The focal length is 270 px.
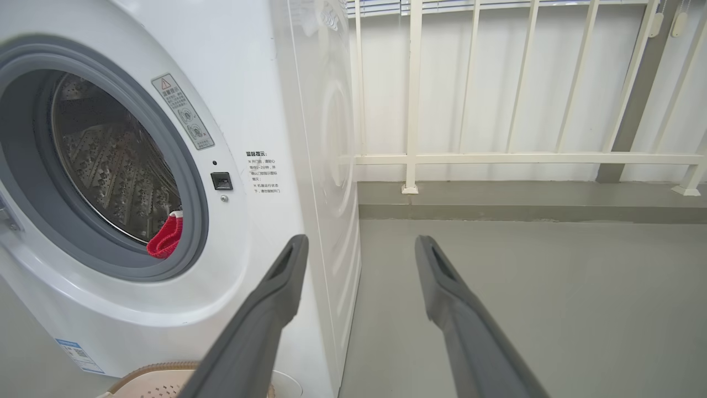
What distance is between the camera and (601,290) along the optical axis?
0.679 metres

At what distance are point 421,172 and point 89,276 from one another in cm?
113.0

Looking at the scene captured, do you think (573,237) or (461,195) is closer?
(573,237)

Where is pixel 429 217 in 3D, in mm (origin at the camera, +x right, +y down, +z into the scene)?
(327, 77, 1107)

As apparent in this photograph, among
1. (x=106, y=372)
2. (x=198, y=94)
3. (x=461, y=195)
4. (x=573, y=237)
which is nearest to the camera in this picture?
(x=198, y=94)

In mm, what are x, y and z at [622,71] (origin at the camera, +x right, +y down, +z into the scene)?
(974, -456, 901)

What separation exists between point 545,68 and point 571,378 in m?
0.975

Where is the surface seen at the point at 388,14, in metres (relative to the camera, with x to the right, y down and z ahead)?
(0.128, -0.629, 0.900)

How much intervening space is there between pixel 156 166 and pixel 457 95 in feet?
3.315

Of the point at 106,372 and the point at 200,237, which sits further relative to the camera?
the point at 106,372

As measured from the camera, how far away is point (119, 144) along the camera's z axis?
578 mm

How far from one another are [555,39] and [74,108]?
1336 mm

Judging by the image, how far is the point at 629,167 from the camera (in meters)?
1.076

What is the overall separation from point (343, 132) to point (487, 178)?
92.5 centimetres

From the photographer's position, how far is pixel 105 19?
0.248 m

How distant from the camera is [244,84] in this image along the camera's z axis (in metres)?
0.246

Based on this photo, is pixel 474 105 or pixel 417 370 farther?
pixel 474 105

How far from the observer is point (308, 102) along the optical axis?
1.017 feet

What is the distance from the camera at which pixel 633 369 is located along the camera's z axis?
488mm

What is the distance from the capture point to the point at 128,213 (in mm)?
551

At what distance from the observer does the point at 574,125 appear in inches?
39.92

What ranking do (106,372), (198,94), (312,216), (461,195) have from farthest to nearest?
(461,195) → (106,372) → (312,216) → (198,94)

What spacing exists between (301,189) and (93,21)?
10.46 inches
